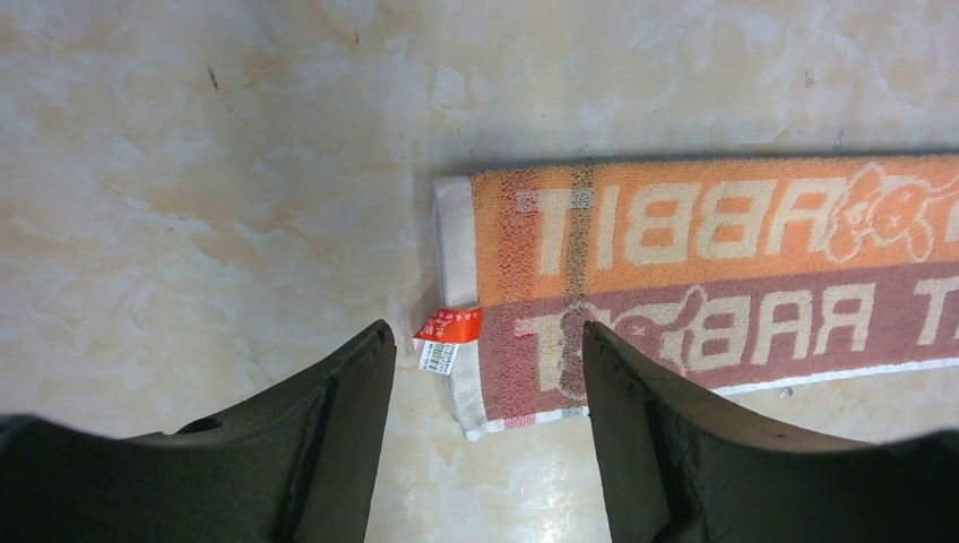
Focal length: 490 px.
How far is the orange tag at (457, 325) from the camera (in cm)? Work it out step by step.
Actual size ≈ 2.5 cm
Opposite edges: (422, 327), (479, 325)
Size in the image = √((479 − 422)² + (327 − 325)²) = 57 px
Depth = focal length × actual size / size in the image = 490 × 2.5 / 57 = 21.5 cm
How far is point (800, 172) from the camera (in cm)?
24.1
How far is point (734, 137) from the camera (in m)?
0.233
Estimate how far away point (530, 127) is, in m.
0.212
